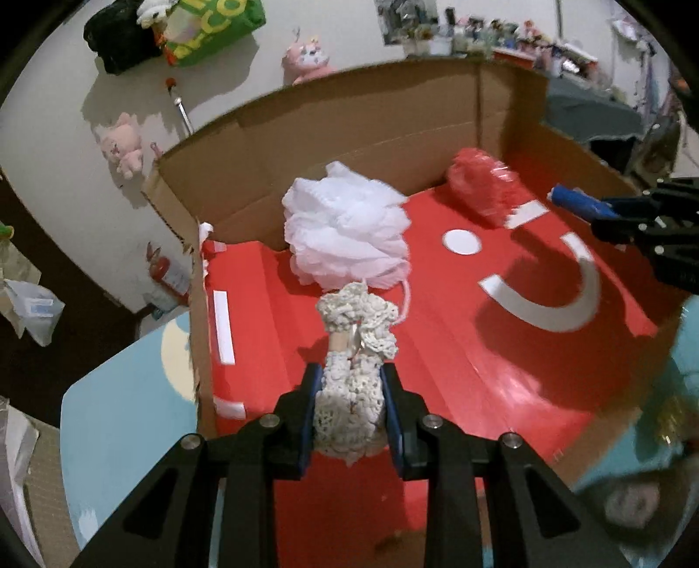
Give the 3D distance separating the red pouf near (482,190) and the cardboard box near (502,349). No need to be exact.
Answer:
~0.13 m
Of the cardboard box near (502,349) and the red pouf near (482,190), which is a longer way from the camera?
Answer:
My answer is the red pouf.
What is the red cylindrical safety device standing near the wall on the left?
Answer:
A fire extinguisher
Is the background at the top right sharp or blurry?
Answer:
Somewhat blurry
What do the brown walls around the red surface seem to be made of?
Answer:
Cardboard
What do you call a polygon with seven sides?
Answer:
A heptagon
